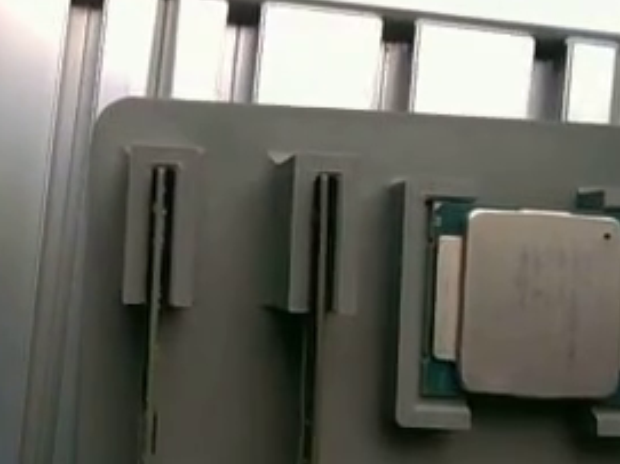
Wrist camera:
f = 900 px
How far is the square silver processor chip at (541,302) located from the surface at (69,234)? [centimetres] 11.2 cm
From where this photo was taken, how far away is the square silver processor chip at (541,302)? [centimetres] 22.0 cm
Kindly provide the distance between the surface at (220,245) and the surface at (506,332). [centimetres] 6.9 cm
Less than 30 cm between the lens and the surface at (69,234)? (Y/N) Y
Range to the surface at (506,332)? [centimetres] 21.8 cm
